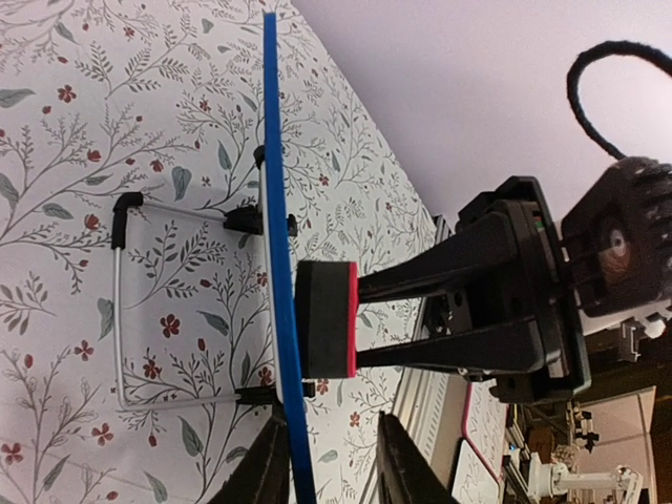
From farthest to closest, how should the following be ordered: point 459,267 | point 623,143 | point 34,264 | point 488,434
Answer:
1. point 488,434
2. point 623,143
3. point 34,264
4. point 459,267

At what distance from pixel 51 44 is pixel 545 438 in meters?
3.428

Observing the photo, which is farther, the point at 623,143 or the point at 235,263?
the point at 623,143

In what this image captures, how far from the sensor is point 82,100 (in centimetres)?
22.0

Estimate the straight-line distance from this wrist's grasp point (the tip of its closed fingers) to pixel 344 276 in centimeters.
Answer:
4.6

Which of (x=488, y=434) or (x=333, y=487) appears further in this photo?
(x=488, y=434)

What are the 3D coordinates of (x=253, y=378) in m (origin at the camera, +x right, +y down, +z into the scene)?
(-0.066, 0.109, 0.280)

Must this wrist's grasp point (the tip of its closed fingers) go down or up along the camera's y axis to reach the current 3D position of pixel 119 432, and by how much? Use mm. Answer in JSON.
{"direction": "down", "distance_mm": 67}

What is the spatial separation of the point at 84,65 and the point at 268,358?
0.302 metres

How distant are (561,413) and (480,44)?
3.596 metres

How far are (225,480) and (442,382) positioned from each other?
41.7 centimetres

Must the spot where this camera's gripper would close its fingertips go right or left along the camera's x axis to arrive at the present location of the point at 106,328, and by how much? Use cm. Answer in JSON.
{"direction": "left", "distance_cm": 14.9}

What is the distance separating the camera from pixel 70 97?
0.694 feet

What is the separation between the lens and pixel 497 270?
0.443 ft

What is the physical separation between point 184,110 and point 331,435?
346 millimetres

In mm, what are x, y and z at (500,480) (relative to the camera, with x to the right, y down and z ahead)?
(393, 547, 655)

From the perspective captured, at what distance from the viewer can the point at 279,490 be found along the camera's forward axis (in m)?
0.076

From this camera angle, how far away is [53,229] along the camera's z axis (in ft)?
0.609

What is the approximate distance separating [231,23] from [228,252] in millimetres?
316

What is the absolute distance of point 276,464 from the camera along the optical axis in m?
0.071

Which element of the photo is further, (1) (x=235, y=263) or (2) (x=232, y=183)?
(2) (x=232, y=183)

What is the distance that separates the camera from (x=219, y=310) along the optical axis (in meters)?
0.276

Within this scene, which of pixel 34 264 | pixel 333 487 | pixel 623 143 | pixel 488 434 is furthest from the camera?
pixel 488 434

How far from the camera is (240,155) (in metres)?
0.346

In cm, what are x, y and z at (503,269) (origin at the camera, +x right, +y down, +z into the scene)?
(6.9, 0.9, 13.4)

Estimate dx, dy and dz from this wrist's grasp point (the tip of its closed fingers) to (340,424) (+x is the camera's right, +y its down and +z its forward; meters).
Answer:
(0.008, 0.132, 0.246)

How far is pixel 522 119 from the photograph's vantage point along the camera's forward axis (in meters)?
0.590
